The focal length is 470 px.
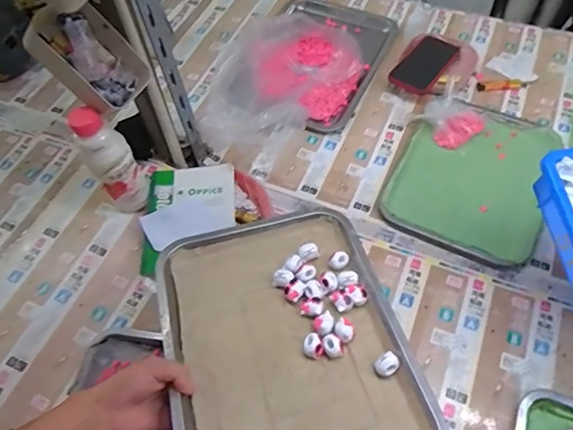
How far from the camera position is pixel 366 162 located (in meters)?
0.818

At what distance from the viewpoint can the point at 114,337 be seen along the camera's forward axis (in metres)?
0.680

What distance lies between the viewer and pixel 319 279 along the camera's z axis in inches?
23.12

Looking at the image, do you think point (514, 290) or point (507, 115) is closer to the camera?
point (514, 290)

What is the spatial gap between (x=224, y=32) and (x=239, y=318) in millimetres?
708

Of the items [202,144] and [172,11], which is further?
[172,11]

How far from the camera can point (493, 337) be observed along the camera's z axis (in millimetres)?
644

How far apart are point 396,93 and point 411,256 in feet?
1.147

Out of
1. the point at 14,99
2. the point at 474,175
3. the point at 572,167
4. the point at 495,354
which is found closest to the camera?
the point at 572,167

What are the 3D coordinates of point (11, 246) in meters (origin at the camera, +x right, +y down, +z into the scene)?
(-0.452, 0.053, 0.790)

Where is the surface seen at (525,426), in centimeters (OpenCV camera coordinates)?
(29.5, 26.0, 56.9)

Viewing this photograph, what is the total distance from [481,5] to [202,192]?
5.138 feet

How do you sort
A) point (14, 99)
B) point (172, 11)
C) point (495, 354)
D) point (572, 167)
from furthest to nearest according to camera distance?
point (172, 11) → point (14, 99) → point (495, 354) → point (572, 167)

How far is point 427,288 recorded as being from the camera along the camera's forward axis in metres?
0.695

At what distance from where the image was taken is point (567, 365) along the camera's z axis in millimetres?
617

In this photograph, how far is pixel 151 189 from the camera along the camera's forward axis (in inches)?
30.50

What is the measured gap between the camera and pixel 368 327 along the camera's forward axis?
1.794 feet

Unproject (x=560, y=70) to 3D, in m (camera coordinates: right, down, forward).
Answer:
(0.530, -0.279, 0.889)

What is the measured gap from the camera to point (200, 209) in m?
0.764

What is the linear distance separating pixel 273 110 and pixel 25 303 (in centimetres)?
47.2

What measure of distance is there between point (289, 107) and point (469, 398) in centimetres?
49.6

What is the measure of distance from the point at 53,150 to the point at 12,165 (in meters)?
0.078

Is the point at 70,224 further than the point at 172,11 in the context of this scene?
No
